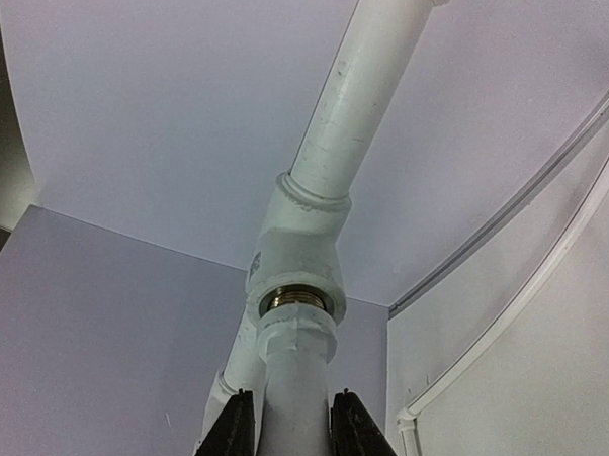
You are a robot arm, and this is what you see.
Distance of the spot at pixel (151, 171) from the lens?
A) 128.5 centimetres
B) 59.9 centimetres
B
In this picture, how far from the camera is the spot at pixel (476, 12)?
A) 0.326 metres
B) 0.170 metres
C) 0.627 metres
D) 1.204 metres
A
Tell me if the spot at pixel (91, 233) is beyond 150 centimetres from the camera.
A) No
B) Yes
A
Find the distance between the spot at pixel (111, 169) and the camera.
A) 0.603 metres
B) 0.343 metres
A
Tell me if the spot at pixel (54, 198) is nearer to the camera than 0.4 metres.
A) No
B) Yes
A
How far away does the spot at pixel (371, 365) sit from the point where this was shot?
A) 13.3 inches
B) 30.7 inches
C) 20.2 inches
B
